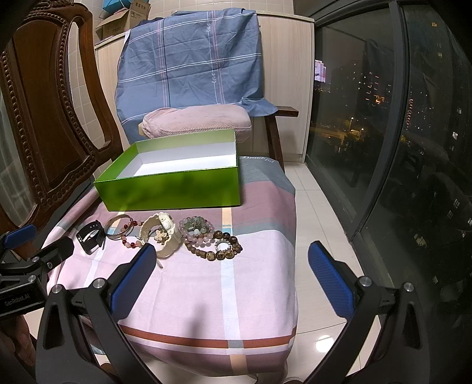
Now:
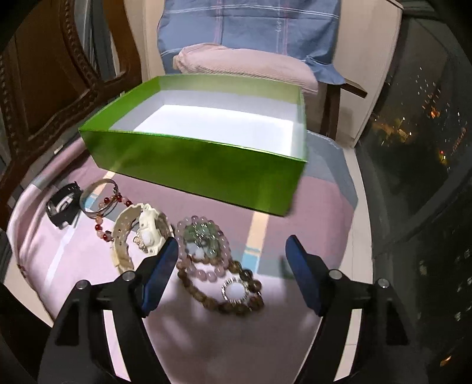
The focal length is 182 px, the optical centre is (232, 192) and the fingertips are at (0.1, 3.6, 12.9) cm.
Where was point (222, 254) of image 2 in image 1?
[210, 229]
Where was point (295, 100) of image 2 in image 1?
[233, 139]
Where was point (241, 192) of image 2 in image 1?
[211, 198]
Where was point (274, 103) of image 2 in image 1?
[220, 145]
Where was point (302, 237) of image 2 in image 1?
[255, 212]
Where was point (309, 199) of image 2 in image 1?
[254, 193]
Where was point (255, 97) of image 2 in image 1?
[206, 144]
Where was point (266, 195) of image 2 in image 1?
[226, 196]
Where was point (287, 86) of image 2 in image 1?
[226, 130]
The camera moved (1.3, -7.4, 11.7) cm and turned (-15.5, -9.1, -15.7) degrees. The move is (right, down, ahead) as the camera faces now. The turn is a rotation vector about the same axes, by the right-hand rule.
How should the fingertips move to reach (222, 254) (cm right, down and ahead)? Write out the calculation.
Match in image 1: (210, 229)
Lens distortion: small
Without the rotation = (210, 229) rotated by (15.5, 9.1, 15.7) degrees = (237, 176)
Disparity in y = 176 - 254 = -78 px
Pixels from centre = 176 - 192 = -16 px
Depth = (focal length * move down - pixels from centre * move ahead) / disparity = (182 * (-7.4) - (-16) * 11.7) / (-78) = (-1346.8 - (-187.2)) / (-78) = -1159.6 / (-78) = 14.9 cm
Right of the camera ≈ -0.9 cm
Down from the camera ≈ 5.3 cm
Offset = (right, down, depth) - fingertips = (-0.9, 5.3, 14.9) - (0.1, 3.6, 12.9) = (-1.0, 1.7, 2.0) cm
Would closing now pinch that exact spot? no
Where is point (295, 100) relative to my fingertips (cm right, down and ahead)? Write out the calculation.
Match in image 1: (233, 139)
Lens distortion: too large to triangulate
Depth ≈ 26.3 cm
Right of the camera ≈ 10.4 cm
Down from the camera ≈ -15.3 cm
Offset = (right, down, depth) - fingertips = (10.4, -15.3, 26.3) - (0.1, 3.6, 12.9) = (10.3, -18.9, 13.4) cm
Would closing now pinch that exact spot? no
